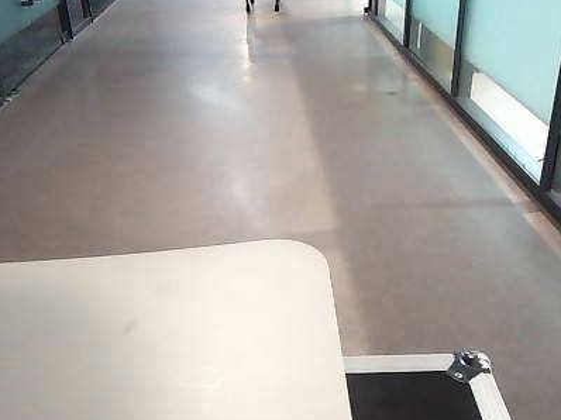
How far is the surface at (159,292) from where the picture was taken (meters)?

about 0.54 m

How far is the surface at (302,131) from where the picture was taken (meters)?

about 3.05 m

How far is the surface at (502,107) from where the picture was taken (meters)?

about 2.89 m

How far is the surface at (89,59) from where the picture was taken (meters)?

about 4.35 m

